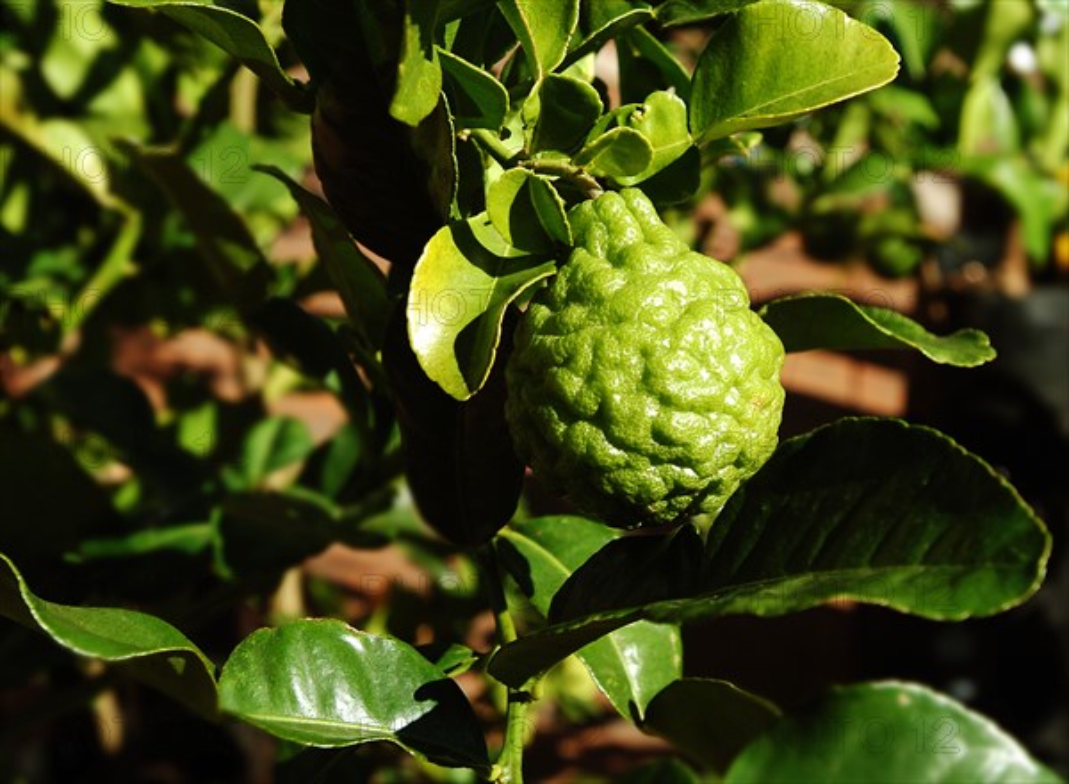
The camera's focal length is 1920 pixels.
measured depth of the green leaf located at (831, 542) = 34.7 centimetres
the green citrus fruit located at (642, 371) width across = 5.2 centimetres
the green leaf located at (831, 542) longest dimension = 9.9 centimetres
